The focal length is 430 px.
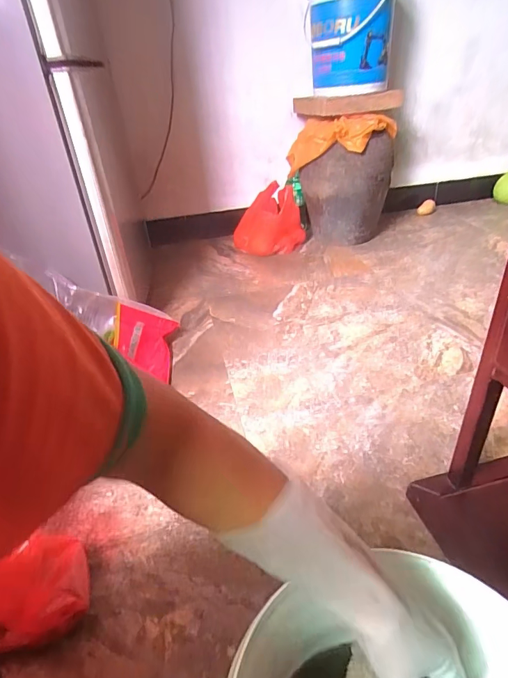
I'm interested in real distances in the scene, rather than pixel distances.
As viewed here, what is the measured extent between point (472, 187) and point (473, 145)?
0.203 meters

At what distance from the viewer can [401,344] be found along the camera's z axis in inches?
44.32

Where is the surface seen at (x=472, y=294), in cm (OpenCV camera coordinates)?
(68.3, -14.0, 133.7)

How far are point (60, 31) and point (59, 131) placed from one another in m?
0.200

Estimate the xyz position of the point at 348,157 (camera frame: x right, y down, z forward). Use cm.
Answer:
(32.0, -61.6, 145.1)

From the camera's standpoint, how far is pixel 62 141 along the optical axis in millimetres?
999

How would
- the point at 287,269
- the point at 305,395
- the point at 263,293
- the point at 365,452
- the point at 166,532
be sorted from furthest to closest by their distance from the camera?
the point at 287,269
the point at 263,293
the point at 305,395
the point at 365,452
the point at 166,532

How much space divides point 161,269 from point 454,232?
1.219 metres

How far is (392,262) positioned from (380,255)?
0.073m

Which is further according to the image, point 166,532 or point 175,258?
point 175,258

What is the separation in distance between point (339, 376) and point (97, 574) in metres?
0.642

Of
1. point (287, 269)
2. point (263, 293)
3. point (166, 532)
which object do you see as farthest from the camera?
point (287, 269)

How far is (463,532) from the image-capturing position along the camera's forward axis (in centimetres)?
75.7

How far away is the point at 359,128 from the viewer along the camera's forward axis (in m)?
1.435

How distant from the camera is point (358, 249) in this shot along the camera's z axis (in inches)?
66.17

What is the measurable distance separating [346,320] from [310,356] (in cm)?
21.8

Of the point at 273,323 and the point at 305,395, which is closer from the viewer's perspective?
the point at 305,395

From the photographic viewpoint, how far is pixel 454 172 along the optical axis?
199.9 cm

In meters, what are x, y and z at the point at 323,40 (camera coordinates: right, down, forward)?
(0.224, -0.968, 1.383)

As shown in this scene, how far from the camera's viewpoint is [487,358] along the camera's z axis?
57.1 cm

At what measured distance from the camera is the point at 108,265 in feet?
3.797

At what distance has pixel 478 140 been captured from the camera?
2.014 meters

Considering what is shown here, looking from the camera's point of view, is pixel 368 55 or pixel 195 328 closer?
pixel 195 328
